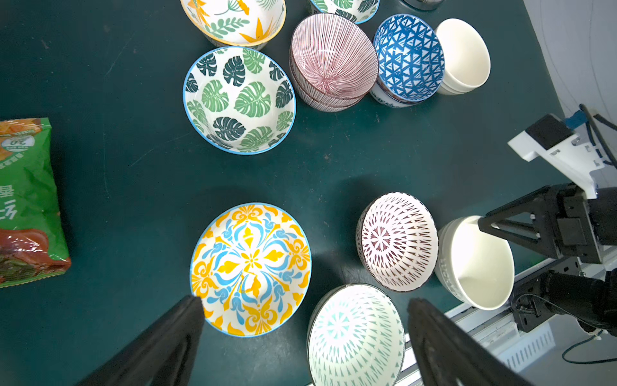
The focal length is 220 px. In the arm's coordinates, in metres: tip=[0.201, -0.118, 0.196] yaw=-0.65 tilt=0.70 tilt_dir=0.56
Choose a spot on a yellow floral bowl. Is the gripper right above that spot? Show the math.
Yellow floral bowl: at (249, 269)
Going straight down, the gripper lands at: (263, 258)
Error right in the picture ≈ -0.016 m
Error up in the picture ≈ -0.010 m
Picture right, in the arm's axes = (cos(yaw), sin(yaw)) = (cos(-0.65), sin(-0.65)) = (0.796, -0.605)
Picture up, in the arm's axes = (-sin(yaw), cos(yaw)) = (0.605, 0.796)
Move = error right × picture right + error up × picture up = -0.016 × (0.796, -0.605) + (-0.010) × (0.605, 0.796) = (-0.019, 0.002) m
New position = tip + move = (0.201, -0.118) + (-0.019, 0.002) = (0.182, -0.116) m
Distance to move = √((-0.019)² + 0.002²) = 0.019 m
Lined up (within 0.02 m)? 0.019 < 0.02, so yes
